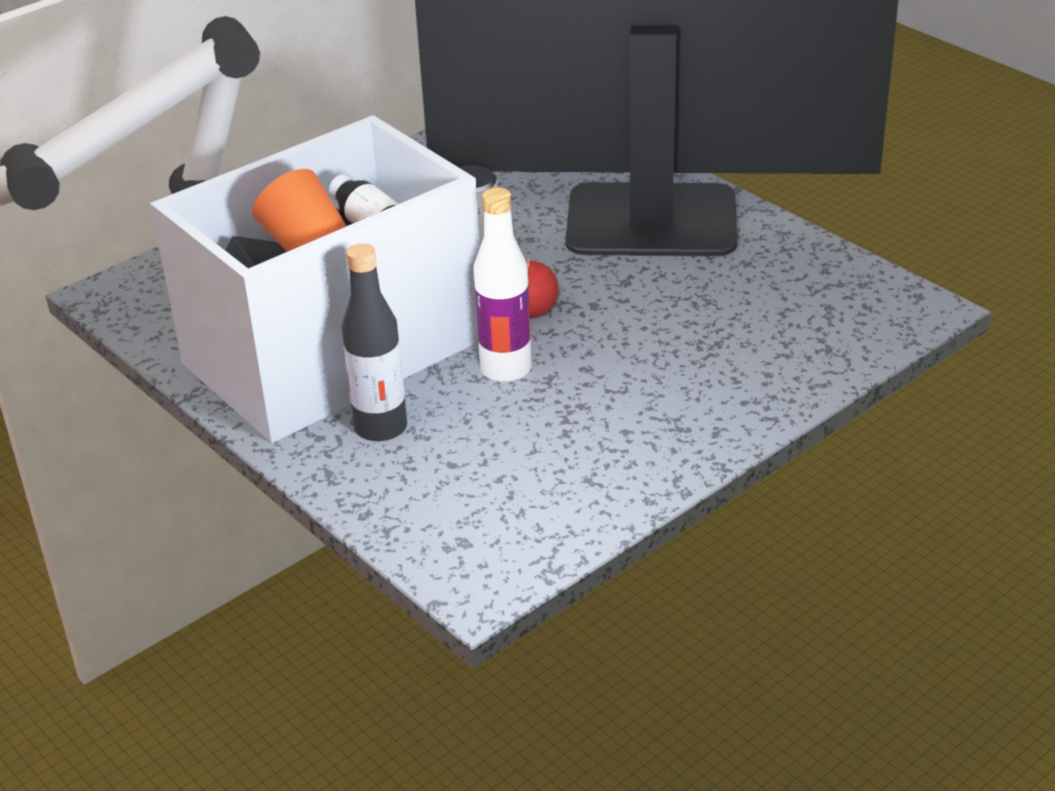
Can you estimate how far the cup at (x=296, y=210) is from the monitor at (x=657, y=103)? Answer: Looks like 0.50m.
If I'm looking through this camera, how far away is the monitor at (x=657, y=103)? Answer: About 2.07m.
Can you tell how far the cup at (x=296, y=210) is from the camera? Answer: I'd estimate 1.84m.
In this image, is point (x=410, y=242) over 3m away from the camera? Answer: No
